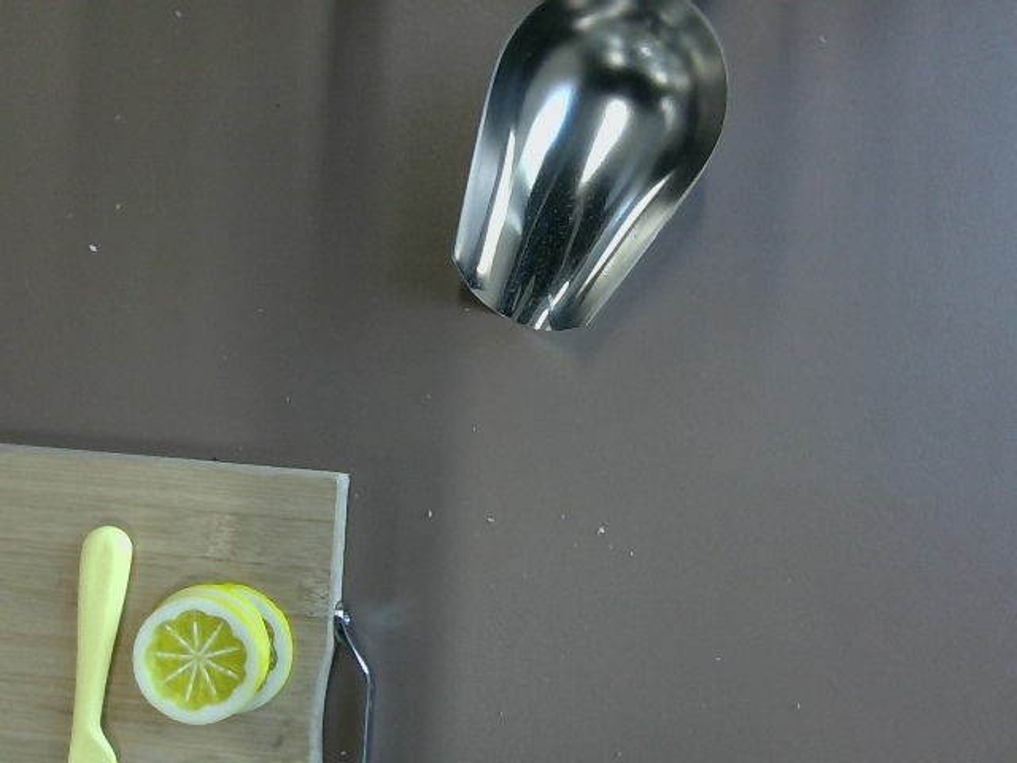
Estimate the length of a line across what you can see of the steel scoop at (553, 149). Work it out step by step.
Physical span ≈ 9.4 cm
Edge pixels: (477, 132), (693, 183)
Apparent span = sqrt((693 - 477)^2 + (183 - 132)^2) = 222 px
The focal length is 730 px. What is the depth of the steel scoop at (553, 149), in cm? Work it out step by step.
Distance from the camera = focal length * physical span / apparent span = 730 * 9.4 / 222 = 30.9 cm
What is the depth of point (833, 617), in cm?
34.3
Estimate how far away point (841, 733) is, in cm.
34.4
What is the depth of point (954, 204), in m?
0.34
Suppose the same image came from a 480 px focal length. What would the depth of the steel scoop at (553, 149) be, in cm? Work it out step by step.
Distance from the camera = focal length * physical span / apparent span = 480 * 9.4 / 222 = 20.3 cm
